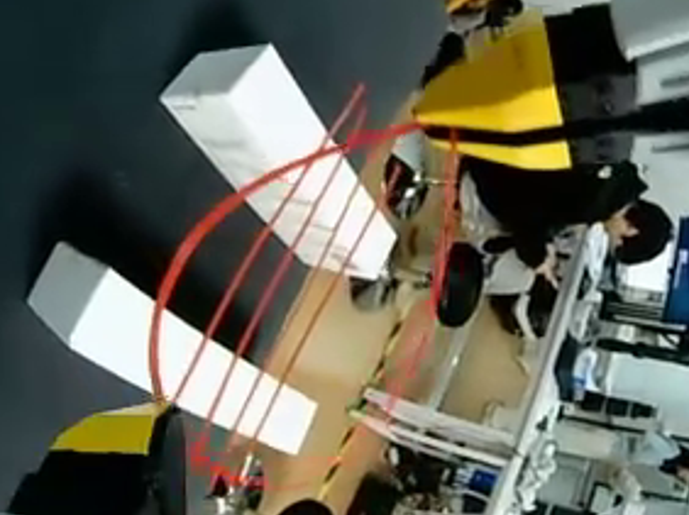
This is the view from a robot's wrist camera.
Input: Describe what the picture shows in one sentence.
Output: Two long white blocks lie on a dark surface between yellow-and-black gripper parts, with red lines running across them and a person in dark clothing in a cluttered, lab-like room behind.
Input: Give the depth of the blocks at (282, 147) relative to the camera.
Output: 43.1 centimeters
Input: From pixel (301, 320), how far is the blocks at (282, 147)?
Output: 143.1 centimeters
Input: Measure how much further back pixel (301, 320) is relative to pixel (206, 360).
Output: 141.6 centimeters
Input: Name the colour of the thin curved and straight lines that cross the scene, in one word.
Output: Red
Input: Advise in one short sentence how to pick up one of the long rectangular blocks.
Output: Grip it across its narrow width near the middle so it stays balanced.
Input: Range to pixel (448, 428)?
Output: 202.9 centimeters
